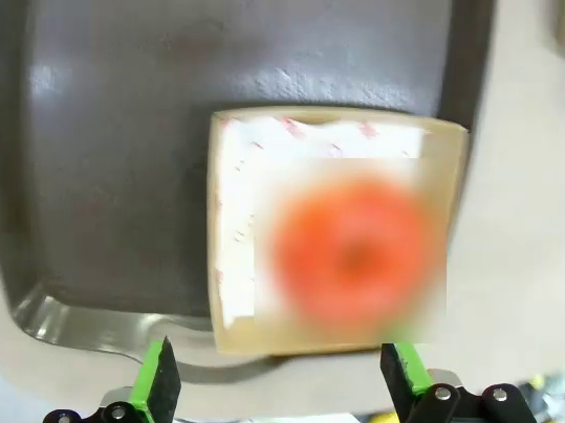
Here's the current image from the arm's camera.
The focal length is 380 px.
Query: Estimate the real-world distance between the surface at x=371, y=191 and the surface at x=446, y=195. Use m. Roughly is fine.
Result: Approximately 0.05 metres.
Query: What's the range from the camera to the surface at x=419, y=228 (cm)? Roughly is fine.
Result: Approximately 21 centimetres.
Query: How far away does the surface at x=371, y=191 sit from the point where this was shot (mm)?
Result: Approximately 196 millimetres.
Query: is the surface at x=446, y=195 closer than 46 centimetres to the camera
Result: Yes.
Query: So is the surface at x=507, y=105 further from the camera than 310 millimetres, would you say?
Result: No.
